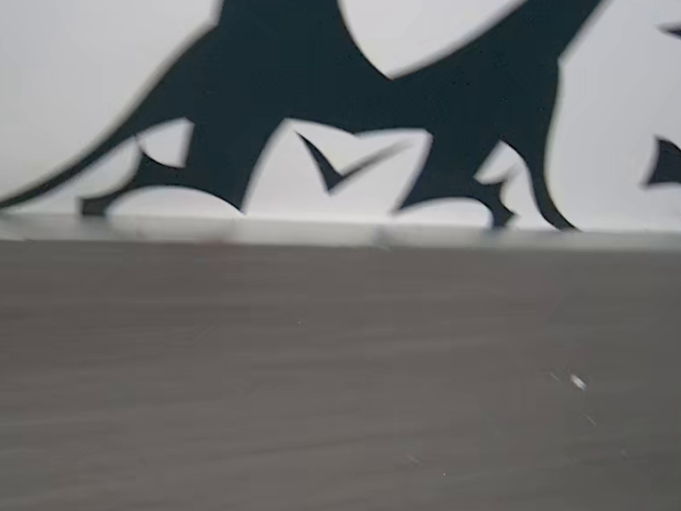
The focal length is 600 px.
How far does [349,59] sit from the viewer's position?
1.239 ft

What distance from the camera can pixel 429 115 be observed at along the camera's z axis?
43.6 cm

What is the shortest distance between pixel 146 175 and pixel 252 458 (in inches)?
7.46

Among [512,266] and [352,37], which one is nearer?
[352,37]

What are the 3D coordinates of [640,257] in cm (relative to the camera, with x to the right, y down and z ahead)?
(24.9, 0.4, 58.5)

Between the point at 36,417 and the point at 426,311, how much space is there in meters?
0.28

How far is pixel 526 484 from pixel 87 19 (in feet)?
1.20

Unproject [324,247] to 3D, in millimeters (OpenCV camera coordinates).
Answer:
(-15, -5, 447)

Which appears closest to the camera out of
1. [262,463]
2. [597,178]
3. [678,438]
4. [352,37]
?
[262,463]

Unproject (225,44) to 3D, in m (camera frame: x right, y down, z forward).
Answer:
(-0.067, -0.112, 0.341)

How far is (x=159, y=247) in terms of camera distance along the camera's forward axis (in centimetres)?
38.8

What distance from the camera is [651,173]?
22.44 inches

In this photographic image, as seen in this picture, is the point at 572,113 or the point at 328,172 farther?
the point at 572,113

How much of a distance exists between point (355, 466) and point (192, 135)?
0.22m

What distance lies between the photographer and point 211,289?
15.20 inches

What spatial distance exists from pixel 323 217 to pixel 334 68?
0.421 ft

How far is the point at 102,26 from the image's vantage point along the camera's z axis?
30.7cm

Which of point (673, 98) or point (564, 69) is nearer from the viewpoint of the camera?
point (564, 69)

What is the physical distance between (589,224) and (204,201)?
36.3cm

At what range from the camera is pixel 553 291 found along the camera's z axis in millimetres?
515

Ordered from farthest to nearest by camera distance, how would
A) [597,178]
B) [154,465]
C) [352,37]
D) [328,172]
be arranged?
1. [597,178]
2. [328,172]
3. [352,37]
4. [154,465]

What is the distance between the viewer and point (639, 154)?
0.55m

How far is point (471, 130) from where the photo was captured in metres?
0.46
